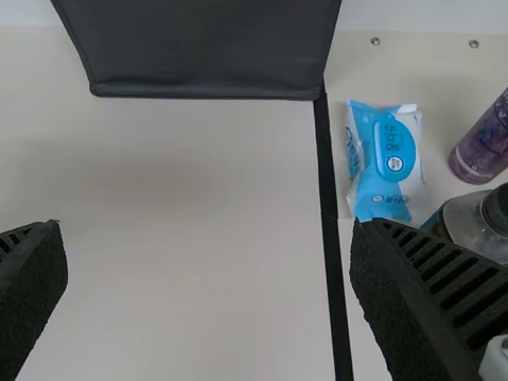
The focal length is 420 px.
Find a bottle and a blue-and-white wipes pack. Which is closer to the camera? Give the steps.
Bottle: at (493, 223), depth ≈ 30.4 cm
Blue-and-white wipes pack: at (389, 189), depth ≈ 43.5 cm
Compare the depths: 30.4 < 43.5
Closer to the camera: bottle
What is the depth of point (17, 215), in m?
0.47
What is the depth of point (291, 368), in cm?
40.6
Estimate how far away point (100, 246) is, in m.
0.46
